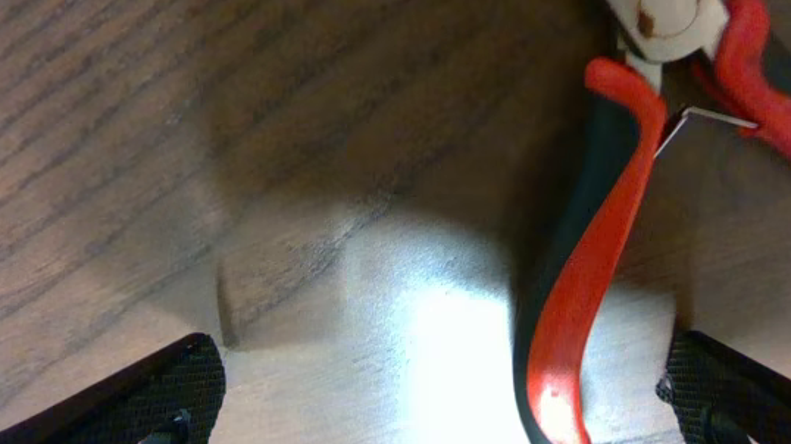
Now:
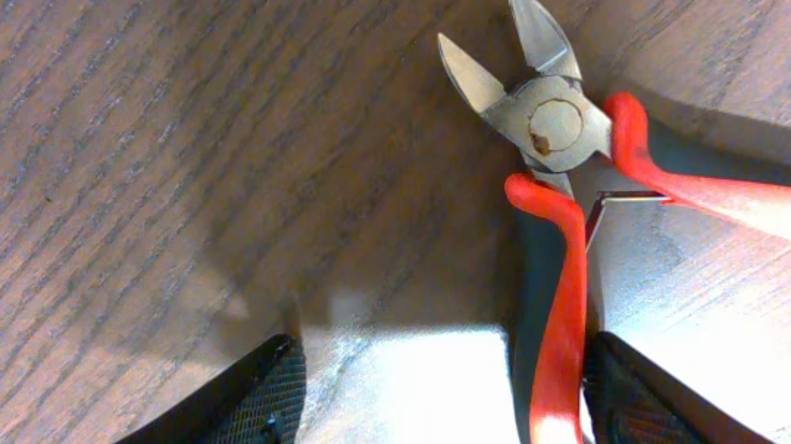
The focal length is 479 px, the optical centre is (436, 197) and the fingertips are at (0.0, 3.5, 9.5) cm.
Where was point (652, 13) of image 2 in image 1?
out of view
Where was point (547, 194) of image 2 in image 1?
[635, 82]
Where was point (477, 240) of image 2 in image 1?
[535, 125]
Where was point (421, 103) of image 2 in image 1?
out of view
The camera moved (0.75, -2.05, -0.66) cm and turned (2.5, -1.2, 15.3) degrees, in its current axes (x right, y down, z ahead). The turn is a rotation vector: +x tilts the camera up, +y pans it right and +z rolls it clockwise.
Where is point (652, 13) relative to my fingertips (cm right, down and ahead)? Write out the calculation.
Match in image 1: out of view, so can't triangulate
Depth by eye ≈ 7.7 cm
Right of the camera = (x − centre x) × depth ÷ focal length = (652 − 436) × 7.7 ÷ 479 = 3.5 cm
Down from the camera = (y − centre y) × depth ÷ focal length = (13 − 197) × 7.7 ÷ 479 = -3.0 cm
From the fingertips = (right, down, depth) − fingertips = (3.5, -3.0, 7.7) − (0.0, 3.5, 9.5) = (3.5, -6.5, -1.8) cm
Between the fingers? no
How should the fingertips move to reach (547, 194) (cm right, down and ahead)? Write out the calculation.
Match in image 1: (635, 82)
Lens distortion: small
Without the rotation = (635, 82) rotated by (-2.5, 1.2, -15.3) degrees = (610, 53)
Disparity in y = 53 − 194 = -141 px
Pixels from centre = 53 − 197 = -144 px
Depth = (focal length × move down − pixels from centre × move ahead) ÷ disparity = (479 × (-2.05) − (-144) × (-0.66)) ÷ (-141) = (-981.95 − 95.04) ÷ (-141) = -1076.99 ÷ (-141) = 7.6 cm
Right of the camera = (x − centre x) × depth ÷ focal length = (547 − 436) × 7.6 ÷ 479 = 1.8 cm
Down from the camera = (y − centre y) × depth ÷ focal length = (194 − 197) × 7.6 ÷ 479 = 0.0 cm
From the fingertips = (right, down, depth) − fingertips = (1.8, 0.0, 7.6) − (0.0, 3.5, 9.5) = (1.8, -3.5, -1.9) cm
Between the fingers? no
